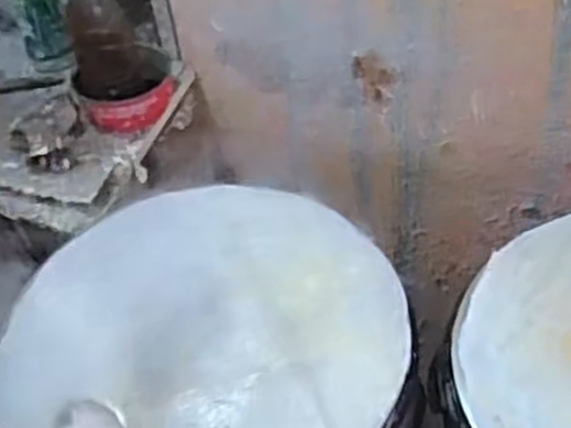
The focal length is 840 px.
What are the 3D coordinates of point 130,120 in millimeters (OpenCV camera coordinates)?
(-194, -116, 1074)

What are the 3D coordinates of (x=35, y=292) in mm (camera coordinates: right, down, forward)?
(-242, 77, 825)

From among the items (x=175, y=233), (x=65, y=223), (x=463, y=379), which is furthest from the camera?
(x=65, y=223)

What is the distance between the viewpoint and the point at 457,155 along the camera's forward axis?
110.1 cm

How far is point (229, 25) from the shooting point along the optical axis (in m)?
1.133

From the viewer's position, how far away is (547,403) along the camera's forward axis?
0.715 metres

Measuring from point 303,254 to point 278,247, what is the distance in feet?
0.083

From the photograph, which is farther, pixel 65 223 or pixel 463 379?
pixel 65 223

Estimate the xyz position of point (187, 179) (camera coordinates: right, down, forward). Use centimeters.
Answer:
(-10.0, -3.4, 87.5)

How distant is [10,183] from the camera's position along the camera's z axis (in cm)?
106.7

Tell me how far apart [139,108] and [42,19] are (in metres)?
0.215

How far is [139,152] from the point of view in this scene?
3.558ft

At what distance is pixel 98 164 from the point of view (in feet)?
3.516

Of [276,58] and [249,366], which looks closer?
[249,366]

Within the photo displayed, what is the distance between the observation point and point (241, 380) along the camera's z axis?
76.3cm

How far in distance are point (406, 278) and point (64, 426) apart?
0.778 metres

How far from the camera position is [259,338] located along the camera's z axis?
0.790 metres

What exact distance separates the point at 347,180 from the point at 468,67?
0.986 ft

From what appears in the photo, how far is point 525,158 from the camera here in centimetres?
106.8

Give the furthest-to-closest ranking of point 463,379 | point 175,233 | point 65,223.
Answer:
point 65,223, point 175,233, point 463,379

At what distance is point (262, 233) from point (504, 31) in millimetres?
366

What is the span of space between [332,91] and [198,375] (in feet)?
1.630
